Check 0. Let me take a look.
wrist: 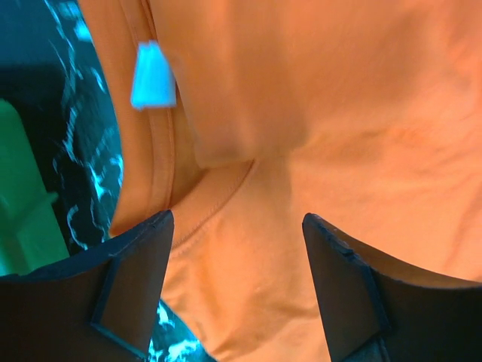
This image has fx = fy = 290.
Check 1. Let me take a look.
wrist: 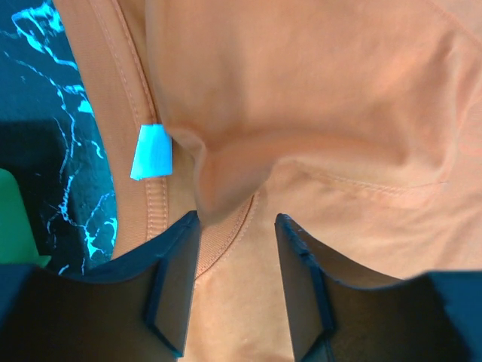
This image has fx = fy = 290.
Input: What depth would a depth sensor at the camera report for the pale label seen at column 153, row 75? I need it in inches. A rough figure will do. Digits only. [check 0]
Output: 5
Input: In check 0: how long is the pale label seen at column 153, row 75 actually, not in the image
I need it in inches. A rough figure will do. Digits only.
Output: 1
